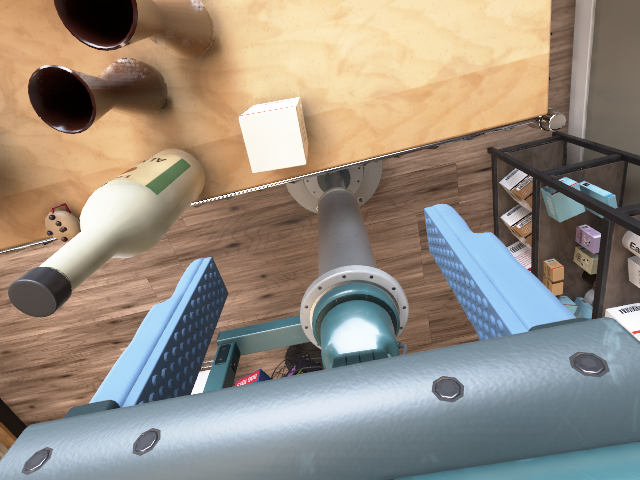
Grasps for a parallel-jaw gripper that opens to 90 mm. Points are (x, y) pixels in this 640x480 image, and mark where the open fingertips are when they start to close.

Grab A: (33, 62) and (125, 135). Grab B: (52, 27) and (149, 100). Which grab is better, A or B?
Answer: A

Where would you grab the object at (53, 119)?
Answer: [[67, 48], [104, 139]]

